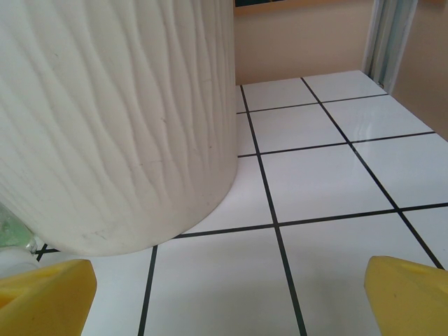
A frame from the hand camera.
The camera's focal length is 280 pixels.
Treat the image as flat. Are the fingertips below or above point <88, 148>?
below
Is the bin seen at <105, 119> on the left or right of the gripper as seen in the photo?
left
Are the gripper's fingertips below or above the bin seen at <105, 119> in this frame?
below
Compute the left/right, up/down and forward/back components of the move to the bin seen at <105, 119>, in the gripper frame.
left: 6.5 cm / up: 3.2 cm / forward: 7.4 cm
